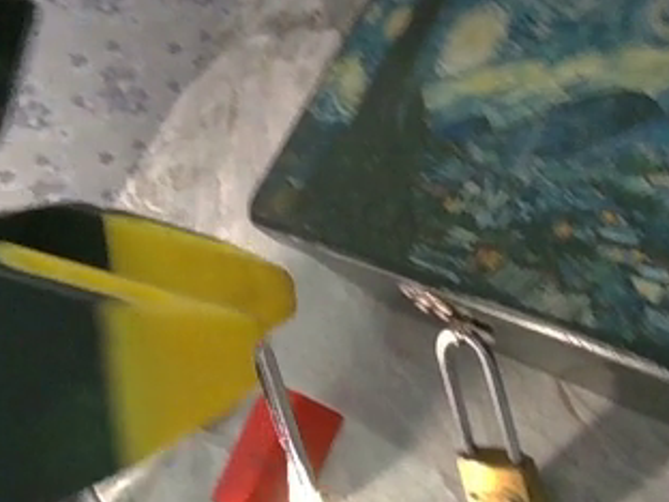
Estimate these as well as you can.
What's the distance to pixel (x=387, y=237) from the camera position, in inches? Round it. 11 inches
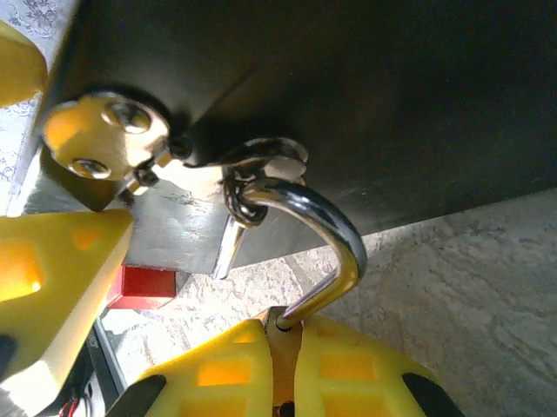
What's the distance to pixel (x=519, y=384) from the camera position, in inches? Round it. 3 inches
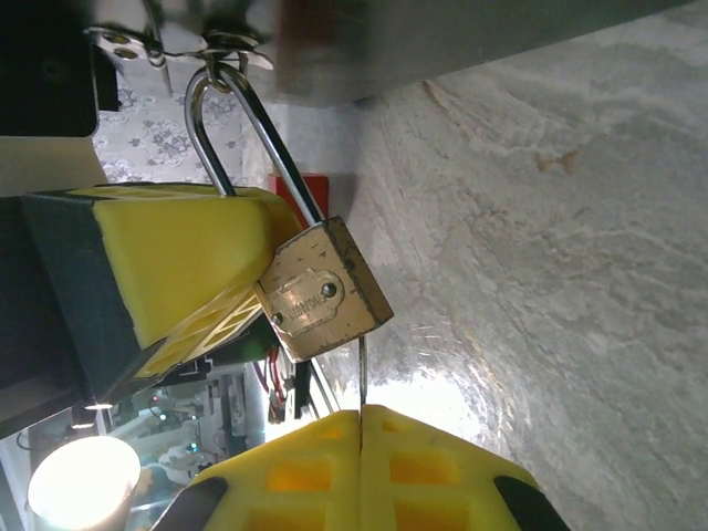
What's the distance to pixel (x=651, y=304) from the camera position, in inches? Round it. 3 inches
